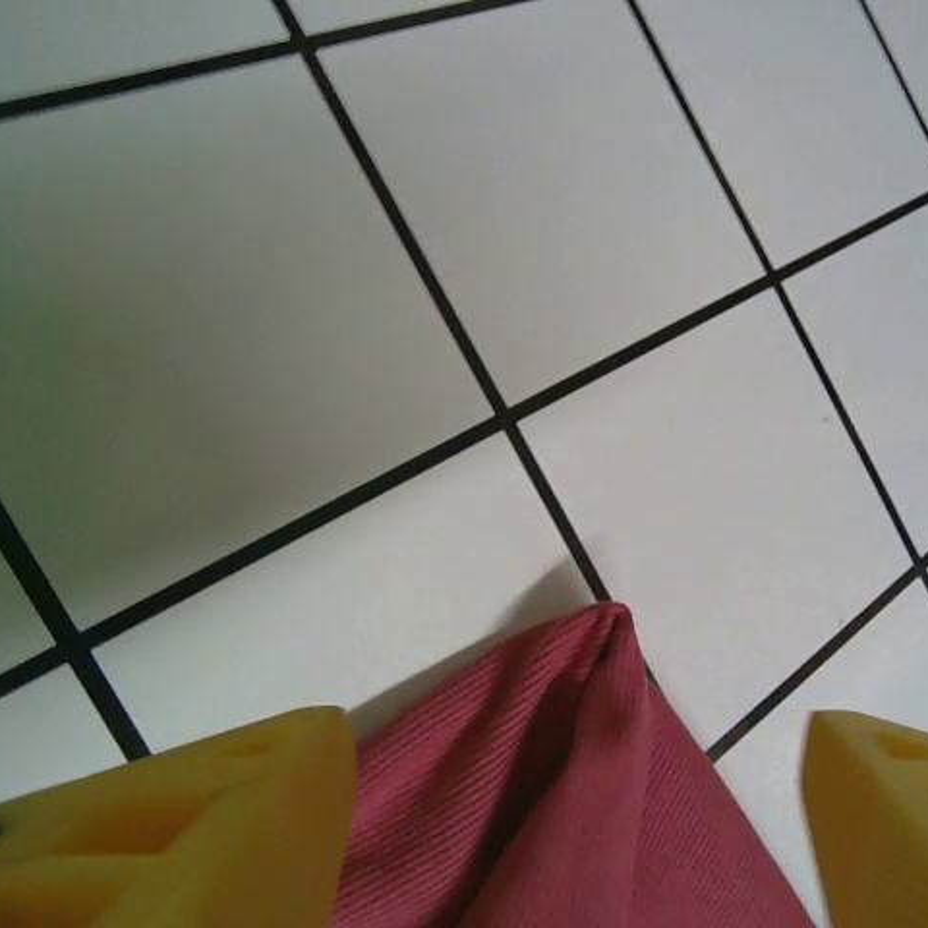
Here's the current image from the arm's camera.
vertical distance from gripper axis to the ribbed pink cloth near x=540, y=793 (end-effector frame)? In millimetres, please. down by 64 millimetres
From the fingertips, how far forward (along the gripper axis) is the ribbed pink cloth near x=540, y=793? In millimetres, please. 47 millimetres
